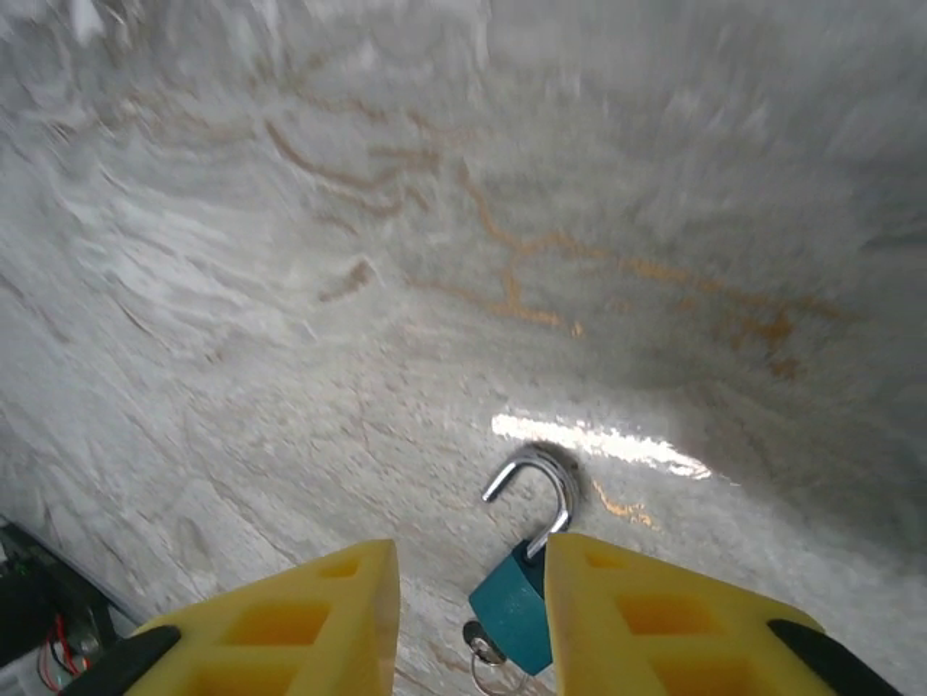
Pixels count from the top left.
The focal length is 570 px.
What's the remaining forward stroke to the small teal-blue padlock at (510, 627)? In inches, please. 0.8
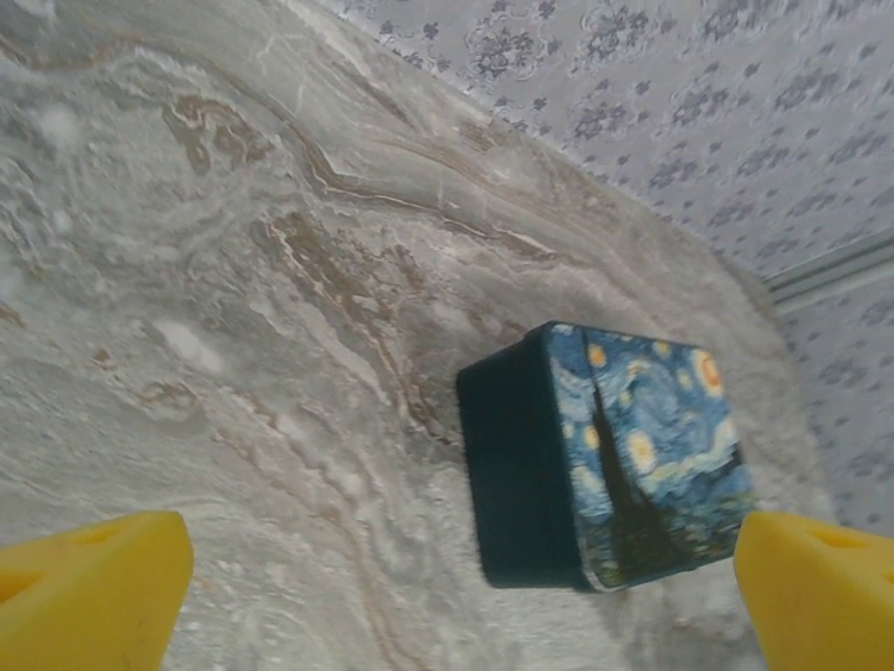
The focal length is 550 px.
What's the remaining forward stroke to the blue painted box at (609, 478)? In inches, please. 5.5
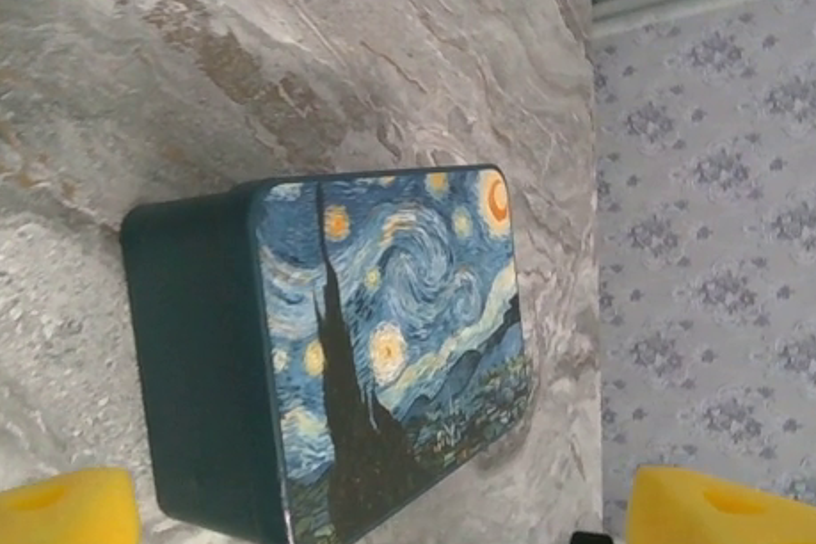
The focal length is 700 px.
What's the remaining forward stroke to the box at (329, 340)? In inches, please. 5.2
